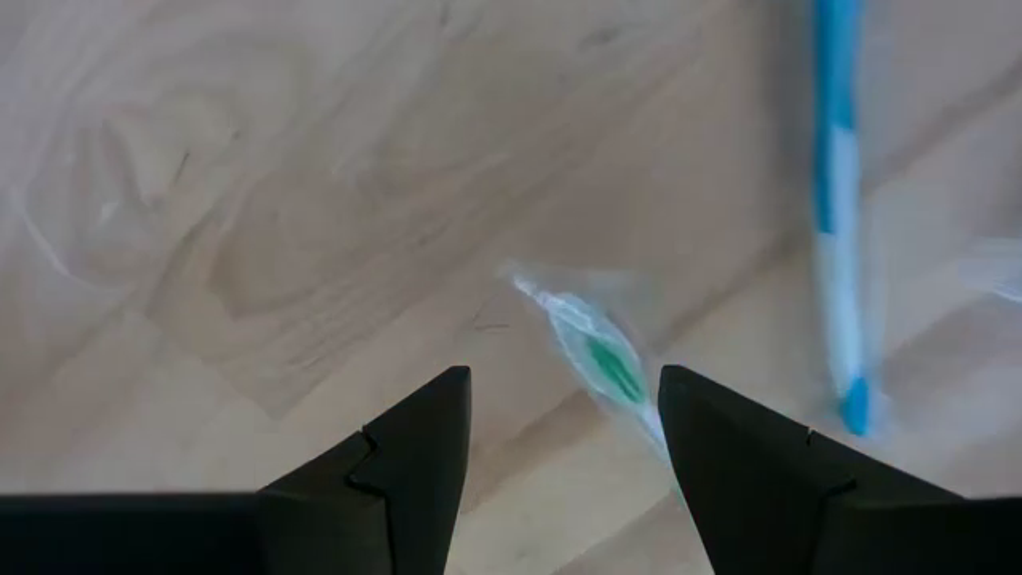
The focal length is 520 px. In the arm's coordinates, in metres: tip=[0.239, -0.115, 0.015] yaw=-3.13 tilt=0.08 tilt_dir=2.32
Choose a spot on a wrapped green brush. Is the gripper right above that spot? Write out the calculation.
Wrapped green brush: pixel (599, 358)
Going straight down, the gripper lands at: (551, 334)
Gap right in the image ~ 0.013 m
Gap up in the image ~ -0.007 m
Image right, in the arm's axes = (cos(yaw), sin(yaw)) = (cos(-3.13), sin(-3.13)) = (-1.000, -0.012)
Image up, in the arm's axes = (-sin(yaw), cos(yaw)) = (0.012, -1.000)
Move = gap right * image right + gap up * image up = 0.013 * (-1.000, -0.012) + (-0.007) * (0.012, -1.000) = (-0.013, 0.007) m
Goal = tip + move = (0.239, -0.115) + (-0.013, 0.007) = (0.226, -0.108) m
Length of the move = sqrt((-0.013)**2 + 0.007**2) = 0.015 m
Lined up (within 0.02 m)? 0.015 < 0.02, so yes
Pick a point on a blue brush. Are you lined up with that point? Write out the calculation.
Blue brush: pixel (839, 208)
Going straight down, the gripper lands at: (551, 334)
Gap right in the image ~ 0.063 m
Gap up in the image ~ 0.032 m
Image right, in the arm's axes = (cos(yaw), sin(yaw)) = (cos(-3.13), sin(-3.13)) = (-1.000, -0.012)
Image up, in the arm's axes = (-sin(yaw), cos(yaw)) = (0.012, -1.000)
Move = gap right * image right + gap up * image up = 0.063 * (-1.000, -0.012) + 0.032 * (0.012, -1.000) = (-0.063, -0.033) m
Goal = tip + move = (0.239, -0.115) + (-0.063, -0.033) = (0.176, -0.148) m
Length of the move = sqrt((-0.063)**2 + (-0.033)**2) = 0.071 m
Lined up (within 0.02 m)? 0.071 >= 0.02, so no
